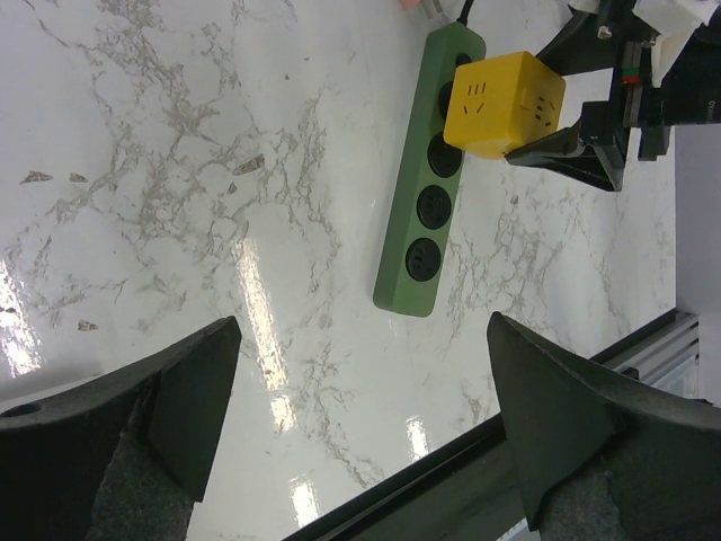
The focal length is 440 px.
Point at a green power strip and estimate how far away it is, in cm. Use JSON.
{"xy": [429, 177], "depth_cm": 36.6}
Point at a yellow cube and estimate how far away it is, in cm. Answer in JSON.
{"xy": [507, 98], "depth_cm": 29.6}
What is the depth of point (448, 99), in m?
0.365
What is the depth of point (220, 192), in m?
0.306
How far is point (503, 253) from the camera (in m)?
0.464
